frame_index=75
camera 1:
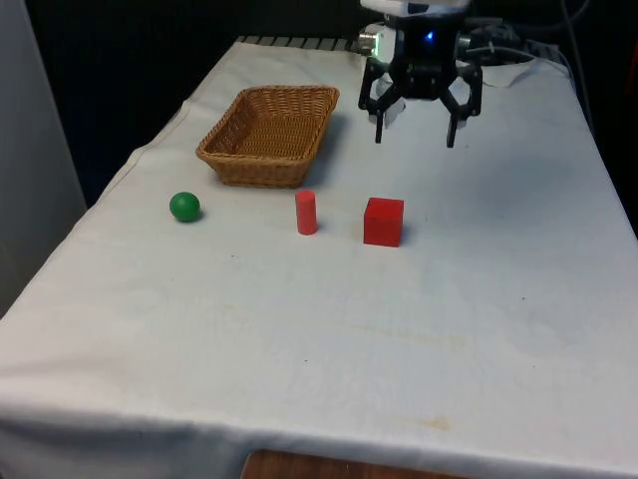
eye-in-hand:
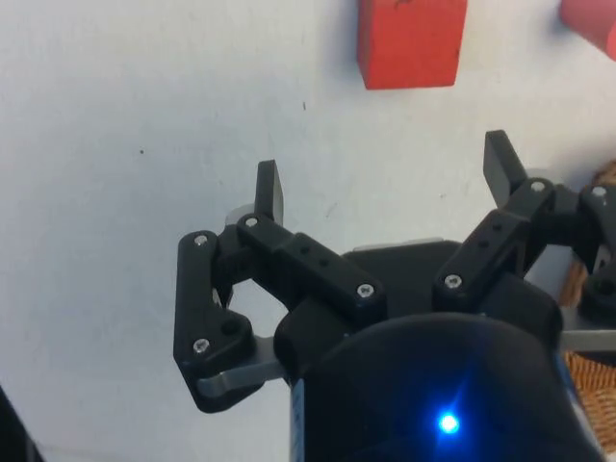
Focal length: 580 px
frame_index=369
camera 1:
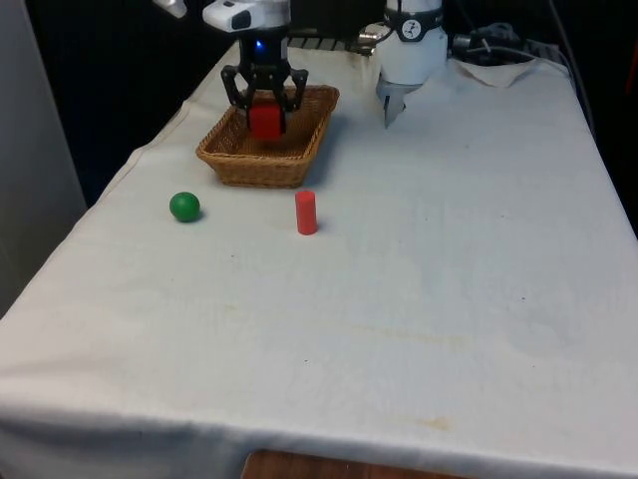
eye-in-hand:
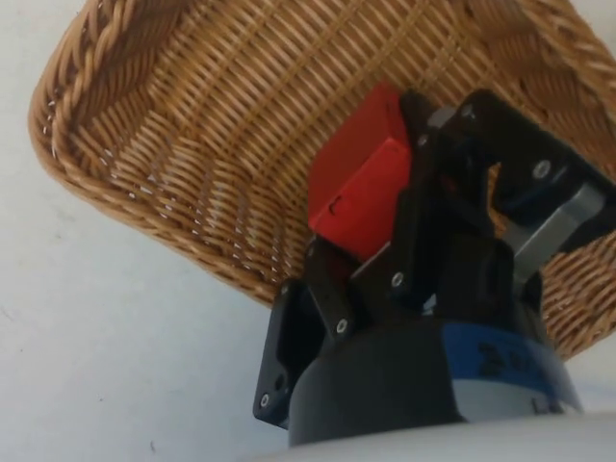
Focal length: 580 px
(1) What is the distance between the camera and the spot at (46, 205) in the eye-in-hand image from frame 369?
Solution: 13 in
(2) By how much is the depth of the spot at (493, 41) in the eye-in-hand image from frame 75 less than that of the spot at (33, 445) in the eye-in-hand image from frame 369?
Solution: 5 in
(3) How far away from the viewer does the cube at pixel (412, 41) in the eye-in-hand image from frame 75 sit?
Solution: 12 in
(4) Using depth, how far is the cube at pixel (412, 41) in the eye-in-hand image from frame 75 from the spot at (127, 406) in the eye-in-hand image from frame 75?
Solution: 17 in
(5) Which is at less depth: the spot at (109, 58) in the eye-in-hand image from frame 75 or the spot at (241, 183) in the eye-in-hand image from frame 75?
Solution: The spot at (109, 58) in the eye-in-hand image from frame 75
